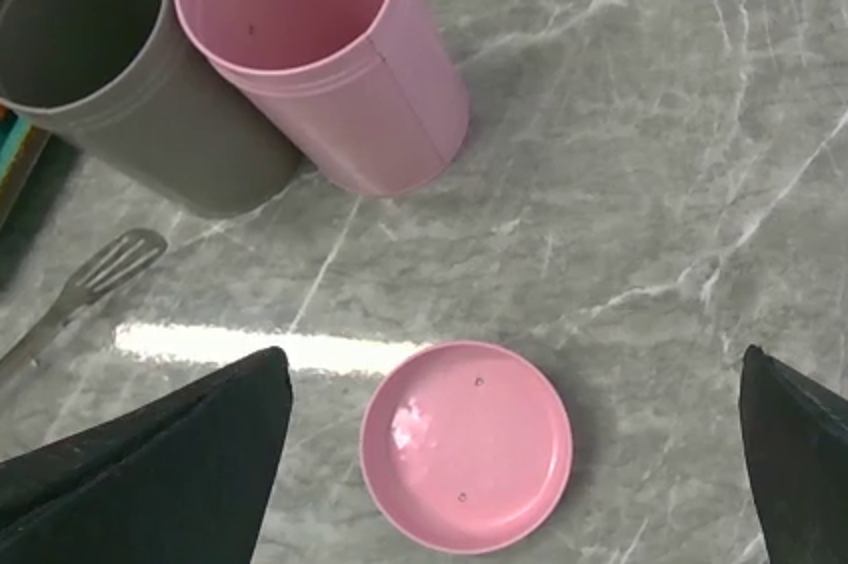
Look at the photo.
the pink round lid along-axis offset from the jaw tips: 13.1 centimeters.
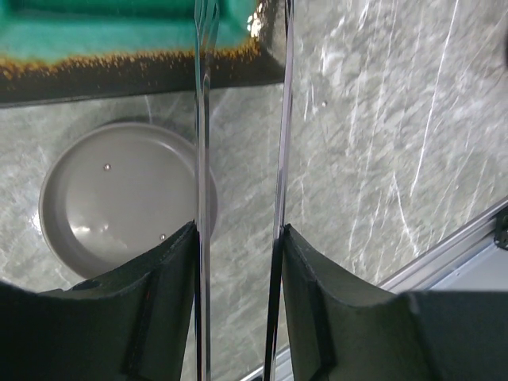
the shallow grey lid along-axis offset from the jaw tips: 5.8 centimeters.
